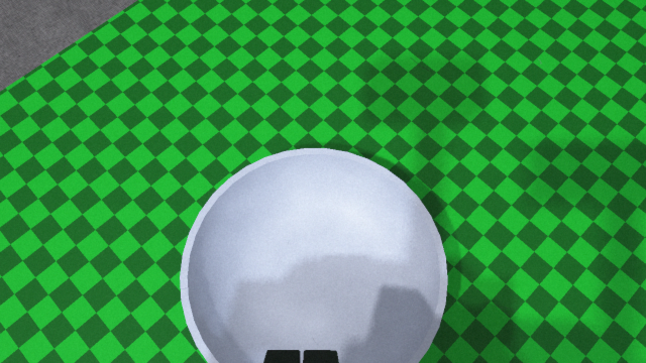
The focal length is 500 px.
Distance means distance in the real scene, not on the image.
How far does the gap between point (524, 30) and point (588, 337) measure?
16.5 cm

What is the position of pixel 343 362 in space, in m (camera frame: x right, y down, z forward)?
(0.008, 0.074, 0.203)

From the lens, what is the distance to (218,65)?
0.881 feet

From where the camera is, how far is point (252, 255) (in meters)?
0.223

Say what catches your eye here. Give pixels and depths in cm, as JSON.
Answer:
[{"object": "bowl", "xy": [314, 263], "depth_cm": 22.3}]

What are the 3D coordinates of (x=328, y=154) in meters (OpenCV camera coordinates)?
(0.002, -0.012, 0.220)

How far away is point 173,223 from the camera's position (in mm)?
234

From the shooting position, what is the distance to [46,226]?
0.233 metres

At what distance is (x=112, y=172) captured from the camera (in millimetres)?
244

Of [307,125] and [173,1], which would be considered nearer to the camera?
[307,125]

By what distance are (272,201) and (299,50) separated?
9.2 centimetres

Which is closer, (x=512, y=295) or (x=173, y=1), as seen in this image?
(x=512, y=295)

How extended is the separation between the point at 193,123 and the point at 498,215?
0.516 feet

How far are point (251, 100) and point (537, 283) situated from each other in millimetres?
164

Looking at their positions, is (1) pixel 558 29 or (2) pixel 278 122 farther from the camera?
(1) pixel 558 29

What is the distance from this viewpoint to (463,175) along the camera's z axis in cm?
24.4

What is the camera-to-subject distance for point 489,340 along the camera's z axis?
0.703 feet

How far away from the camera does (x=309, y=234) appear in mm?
228
